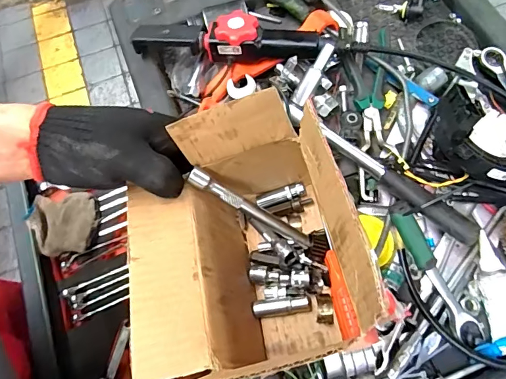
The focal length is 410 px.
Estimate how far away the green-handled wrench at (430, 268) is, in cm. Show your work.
Edges: (394, 208), (476, 344)
Physical size across the view ≈ 15.3 cm
Size in the image = √((476 − 394)² + (344 − 208)²) = 159 px
Distance = focal length × physical size / size in the image = 410 × 15.3 / 159 = 39.5 cm
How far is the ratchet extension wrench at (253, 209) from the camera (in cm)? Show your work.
Edges: (189, 173), (311, 243)
Physical size across the view ≈ 12.5 cm
Size in the image = √((311 − 189)² + (243 − 173)²) = 141 px
Distance = focal length × physical size / size in the image = 410 × 12.5 / 141 = 36.3 cm
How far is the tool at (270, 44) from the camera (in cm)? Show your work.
Edges: (201, 44), (325, 42)
Physical size across the view ≈ 15.0 cm
Size in the image = √((325 − 201)² + (44 − 42)²) = 124 px
Distance = focal length × physical size / size in the image = 410 × 15.0 / 124 = 49.6 cm
